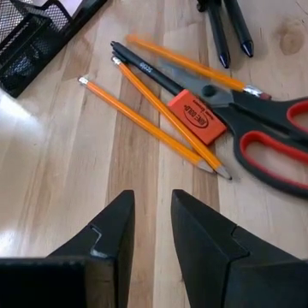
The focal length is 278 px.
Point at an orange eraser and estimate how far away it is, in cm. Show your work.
Location: (198, 115)
Endpoints: (176, 96), (217, 137)
Span in pixels = sqrt((217 - 176)**2 + (137 - 96)**2) = 58 px
True span ~ 4.7 cm
Distance from the camera = focal length * true span / span in pixels = 278 * 4.7 / 58 = 22.5 cm
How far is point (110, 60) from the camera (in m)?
0.311
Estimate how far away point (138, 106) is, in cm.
26.0
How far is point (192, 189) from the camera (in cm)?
19.9
